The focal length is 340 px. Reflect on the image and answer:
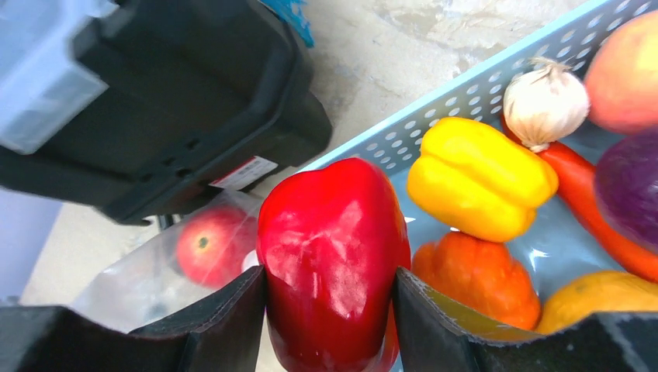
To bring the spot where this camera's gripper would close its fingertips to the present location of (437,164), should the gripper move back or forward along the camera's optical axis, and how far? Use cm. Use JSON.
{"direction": "forward", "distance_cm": 6.7}

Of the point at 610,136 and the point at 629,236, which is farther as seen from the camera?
the point at 610,136

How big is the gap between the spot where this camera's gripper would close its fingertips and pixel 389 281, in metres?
0.030

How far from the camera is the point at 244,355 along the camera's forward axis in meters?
0.099

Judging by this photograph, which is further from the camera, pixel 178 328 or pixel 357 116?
pixel 357 116

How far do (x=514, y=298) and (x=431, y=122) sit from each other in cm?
12.3

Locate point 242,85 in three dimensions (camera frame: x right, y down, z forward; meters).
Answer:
(-0.057, -0.064, 0.206)

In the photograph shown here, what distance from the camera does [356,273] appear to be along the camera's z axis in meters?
0.120

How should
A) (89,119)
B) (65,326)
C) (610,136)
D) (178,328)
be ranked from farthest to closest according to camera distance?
(610,136) → (89,119) → (178,328) → (65,326)

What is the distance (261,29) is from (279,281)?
0.516 ft

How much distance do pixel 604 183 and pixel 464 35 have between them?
0.182 metres

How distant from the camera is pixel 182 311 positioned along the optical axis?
0.088 m

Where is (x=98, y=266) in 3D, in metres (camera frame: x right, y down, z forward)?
(-0.316, 0.103, 0.445)

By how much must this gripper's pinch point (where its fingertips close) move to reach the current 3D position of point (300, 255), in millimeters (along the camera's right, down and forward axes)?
(-10, -12, -23)

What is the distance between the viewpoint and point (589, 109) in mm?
199

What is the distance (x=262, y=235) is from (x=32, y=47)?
165 millimetres

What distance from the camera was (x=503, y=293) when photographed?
19.2 cm

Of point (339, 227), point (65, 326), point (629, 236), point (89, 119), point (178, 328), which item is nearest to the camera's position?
point (65, 326)

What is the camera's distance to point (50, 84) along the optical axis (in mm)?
166

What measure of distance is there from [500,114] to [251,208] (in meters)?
0.218

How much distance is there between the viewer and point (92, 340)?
4.0 cm

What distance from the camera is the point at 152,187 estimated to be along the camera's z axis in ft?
0.825

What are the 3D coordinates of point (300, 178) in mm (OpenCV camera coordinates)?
(-15, -5, 146)

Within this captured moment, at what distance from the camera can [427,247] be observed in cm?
22.6

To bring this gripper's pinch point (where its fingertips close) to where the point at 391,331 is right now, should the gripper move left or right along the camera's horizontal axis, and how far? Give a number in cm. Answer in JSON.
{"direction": "right", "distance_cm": 2.5}

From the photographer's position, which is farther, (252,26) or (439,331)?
(252,26)

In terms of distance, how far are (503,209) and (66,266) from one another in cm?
56.4
